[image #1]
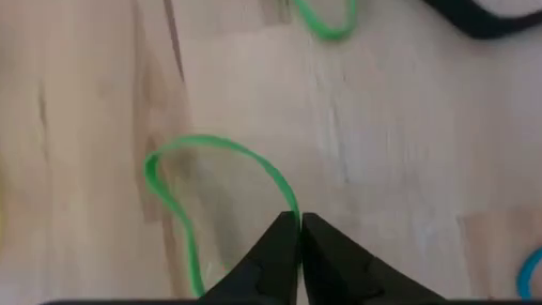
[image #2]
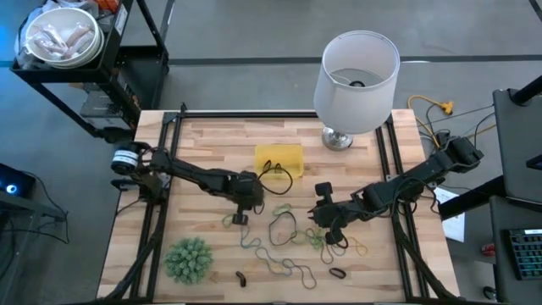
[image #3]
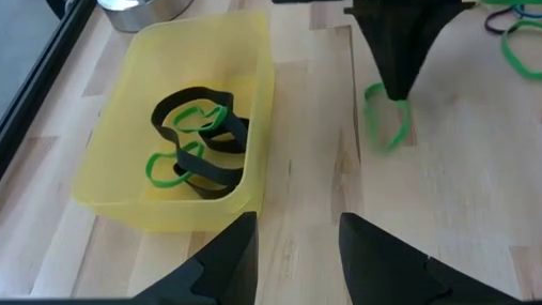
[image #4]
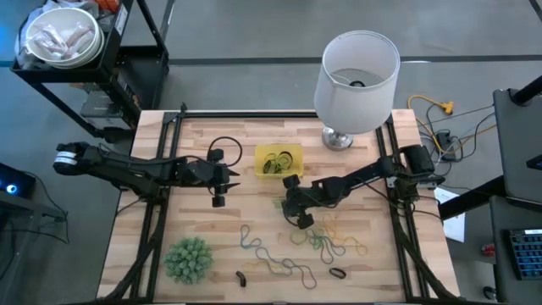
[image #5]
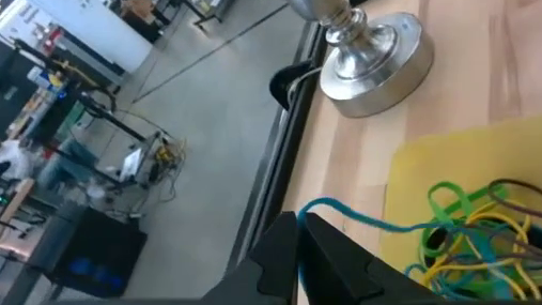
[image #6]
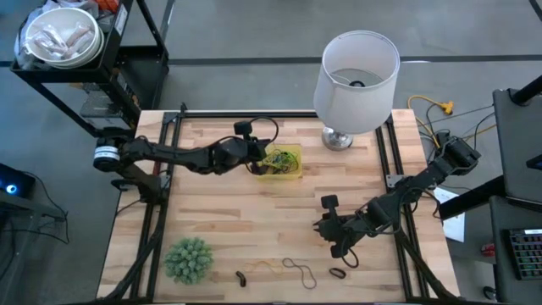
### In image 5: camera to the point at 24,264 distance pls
224.7cm

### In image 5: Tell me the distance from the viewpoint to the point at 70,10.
480.7cm

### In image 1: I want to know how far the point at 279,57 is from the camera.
12.9cm

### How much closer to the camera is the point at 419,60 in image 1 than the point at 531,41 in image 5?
17.5cm

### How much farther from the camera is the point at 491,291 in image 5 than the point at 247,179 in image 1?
7.0cm

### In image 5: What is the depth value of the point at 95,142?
470.9cm

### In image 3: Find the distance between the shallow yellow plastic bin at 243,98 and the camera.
33.6cm

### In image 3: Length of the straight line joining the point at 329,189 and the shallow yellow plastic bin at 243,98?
12.9cm

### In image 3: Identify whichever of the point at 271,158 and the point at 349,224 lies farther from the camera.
the point at 271,158

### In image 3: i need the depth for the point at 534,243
21.2cm

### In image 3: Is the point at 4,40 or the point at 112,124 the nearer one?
the point at 112,124

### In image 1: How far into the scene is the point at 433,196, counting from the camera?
12.1cm

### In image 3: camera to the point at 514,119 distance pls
26.2cm

